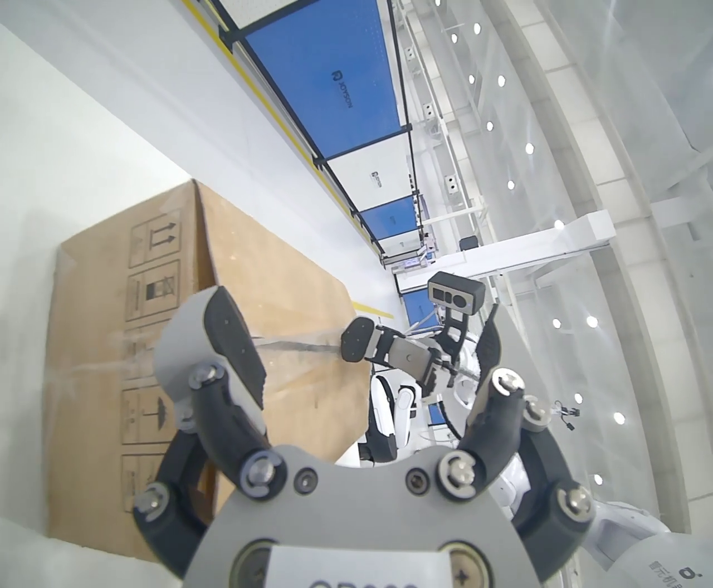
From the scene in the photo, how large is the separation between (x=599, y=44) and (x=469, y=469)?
615.1cm

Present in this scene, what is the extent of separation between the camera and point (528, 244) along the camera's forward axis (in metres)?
4.860

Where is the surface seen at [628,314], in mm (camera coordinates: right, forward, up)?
(4351, 4090, -328)

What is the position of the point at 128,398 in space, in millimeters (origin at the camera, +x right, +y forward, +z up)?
(-148, 160, -66)

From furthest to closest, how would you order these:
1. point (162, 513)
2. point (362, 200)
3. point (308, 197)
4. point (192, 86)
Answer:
point (362, 200) → point (308, 197) → point (192, 86) → point (162, 513)

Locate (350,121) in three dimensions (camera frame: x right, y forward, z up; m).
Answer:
(-0.108, 2.502, 1.653)

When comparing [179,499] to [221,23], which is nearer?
[179,499]

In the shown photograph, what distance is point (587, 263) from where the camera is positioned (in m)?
4.653

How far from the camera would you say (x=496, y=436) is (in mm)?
68

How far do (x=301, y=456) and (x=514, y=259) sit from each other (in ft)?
18.737

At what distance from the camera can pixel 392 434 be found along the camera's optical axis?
205.3 cm

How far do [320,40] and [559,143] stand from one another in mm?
4937

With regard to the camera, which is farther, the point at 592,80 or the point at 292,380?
the point at 592,80

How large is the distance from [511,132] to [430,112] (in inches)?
66.83

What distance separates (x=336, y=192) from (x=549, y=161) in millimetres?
4325

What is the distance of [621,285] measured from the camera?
4126 millimetres

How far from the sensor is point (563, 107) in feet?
14.221

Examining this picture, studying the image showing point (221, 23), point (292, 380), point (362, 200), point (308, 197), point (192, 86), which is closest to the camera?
point (292, 380)

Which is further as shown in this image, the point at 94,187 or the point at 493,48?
the point at 493,48

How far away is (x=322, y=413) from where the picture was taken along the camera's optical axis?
0.912 feet

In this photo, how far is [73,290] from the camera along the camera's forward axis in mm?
199

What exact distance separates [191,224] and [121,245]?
0.224 ft

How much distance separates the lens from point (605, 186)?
13.394ft
